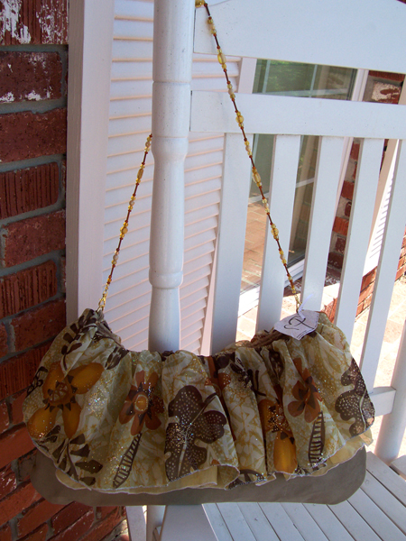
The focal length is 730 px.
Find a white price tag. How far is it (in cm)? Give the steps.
Position in the image: (298, 324)
Edge pixels: (276, 330), (318, 318)
Size in the image = sqrt((318 - 276)^2 + (330 - 318)^2) = 44 px
Actual size ≈ 4.0 cm
Depth = focal length * actual size / size in the image = 730 * 4.0 / 44 = 66.4 cm
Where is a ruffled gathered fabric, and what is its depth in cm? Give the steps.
Position in the image: (197, 409)
Edge pixels: (26, 415), (373, 407)
Size in the image = sqrt((373 - 26)^2 + (415 - 407)^2) = 347 px
Actual size ≈ 30.0 cm
Depth = focal length * actual size / size in the image = 730 * 30.0 / 347 = 63.1 cm
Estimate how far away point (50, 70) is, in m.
0.623
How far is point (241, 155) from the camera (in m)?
0.663
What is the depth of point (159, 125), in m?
0.596
